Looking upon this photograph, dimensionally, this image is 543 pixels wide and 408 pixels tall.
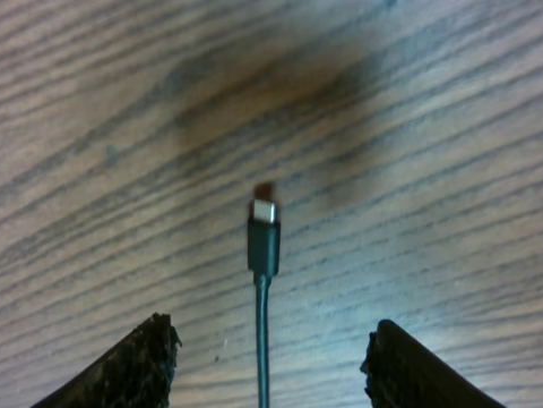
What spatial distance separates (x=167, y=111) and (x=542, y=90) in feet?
0.383

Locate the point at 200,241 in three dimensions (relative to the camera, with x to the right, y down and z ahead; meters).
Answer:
(-0.026, 0.014, 0.138)

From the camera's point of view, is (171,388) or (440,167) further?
(171,388)

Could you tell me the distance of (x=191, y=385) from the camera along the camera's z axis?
0.538 ft

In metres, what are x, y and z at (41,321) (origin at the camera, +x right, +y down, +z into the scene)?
(-0.100, 0.051, 0.159)

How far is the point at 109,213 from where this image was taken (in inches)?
5.41

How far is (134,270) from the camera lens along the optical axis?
5.71 inches

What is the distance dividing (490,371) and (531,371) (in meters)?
0.016

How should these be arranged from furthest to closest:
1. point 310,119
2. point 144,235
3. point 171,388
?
point 171,388
point 144,235
point 310,119

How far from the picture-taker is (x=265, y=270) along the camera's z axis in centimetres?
13.3

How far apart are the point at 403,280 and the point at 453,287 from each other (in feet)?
0.061

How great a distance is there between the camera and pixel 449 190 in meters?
0.122

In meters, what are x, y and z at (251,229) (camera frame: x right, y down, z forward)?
(-0.007, 0.009, 0.131)

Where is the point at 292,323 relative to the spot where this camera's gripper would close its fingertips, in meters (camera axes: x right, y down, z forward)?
(0.007, 0.013, 0.052)

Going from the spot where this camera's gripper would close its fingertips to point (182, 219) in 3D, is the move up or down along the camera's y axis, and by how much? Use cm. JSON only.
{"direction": "up", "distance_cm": 2.9}

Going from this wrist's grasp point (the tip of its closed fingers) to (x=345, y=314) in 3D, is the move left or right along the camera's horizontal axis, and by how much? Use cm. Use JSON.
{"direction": "right", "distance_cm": 2.7}

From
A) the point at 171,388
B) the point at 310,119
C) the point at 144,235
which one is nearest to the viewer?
the point at 310,119

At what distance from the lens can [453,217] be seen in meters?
0.125

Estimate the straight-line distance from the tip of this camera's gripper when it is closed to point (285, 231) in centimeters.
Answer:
4.5

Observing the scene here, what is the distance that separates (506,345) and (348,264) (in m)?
0.071

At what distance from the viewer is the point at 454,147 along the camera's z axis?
0.117 metres

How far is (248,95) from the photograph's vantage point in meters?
0.117

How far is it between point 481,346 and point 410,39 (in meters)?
0.118

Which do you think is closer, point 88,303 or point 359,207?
point 359,207

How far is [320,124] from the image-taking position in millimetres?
118

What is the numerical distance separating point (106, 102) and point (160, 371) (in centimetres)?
8.7
